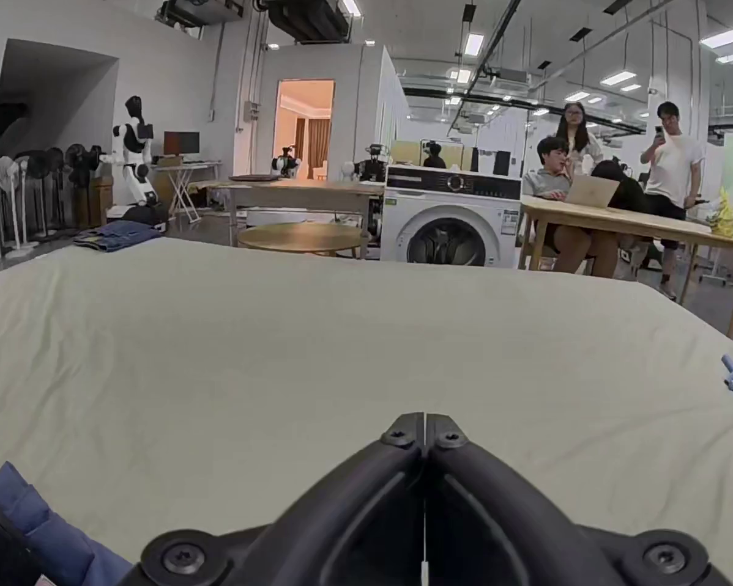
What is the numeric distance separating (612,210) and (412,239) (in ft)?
4.017

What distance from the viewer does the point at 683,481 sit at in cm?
23.1

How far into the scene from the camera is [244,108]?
5.540m

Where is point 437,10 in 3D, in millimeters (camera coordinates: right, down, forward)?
(1453, -6859, 6469)

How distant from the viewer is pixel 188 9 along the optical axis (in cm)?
391.9

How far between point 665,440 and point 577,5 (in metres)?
9.010

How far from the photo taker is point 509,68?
22.885 feet

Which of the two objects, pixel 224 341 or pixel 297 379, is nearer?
pixel 297 379

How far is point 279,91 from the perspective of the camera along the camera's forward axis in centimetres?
575.9

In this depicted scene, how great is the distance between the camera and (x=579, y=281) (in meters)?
0.903

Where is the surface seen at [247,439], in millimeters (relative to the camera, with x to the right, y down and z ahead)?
(-130, 155, 342)

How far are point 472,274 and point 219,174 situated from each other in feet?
19.740

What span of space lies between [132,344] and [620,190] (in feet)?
8.950

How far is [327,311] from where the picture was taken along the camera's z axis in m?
0.667

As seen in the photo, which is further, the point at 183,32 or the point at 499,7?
the point at 499,7

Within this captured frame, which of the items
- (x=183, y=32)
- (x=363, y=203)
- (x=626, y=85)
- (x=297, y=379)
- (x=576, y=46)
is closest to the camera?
(x=297, y=379)

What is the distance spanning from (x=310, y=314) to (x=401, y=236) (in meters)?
0.908

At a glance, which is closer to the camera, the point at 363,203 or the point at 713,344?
the point at 713,344

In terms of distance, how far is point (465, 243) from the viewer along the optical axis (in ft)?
4.826

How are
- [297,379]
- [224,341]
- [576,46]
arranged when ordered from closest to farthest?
[297,379] < [224,341] < [576,46]

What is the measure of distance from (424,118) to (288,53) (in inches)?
140.12

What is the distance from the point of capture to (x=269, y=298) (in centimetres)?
71.0

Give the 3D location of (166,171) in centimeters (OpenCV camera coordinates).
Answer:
(-283.4, -159.2, 419.0)
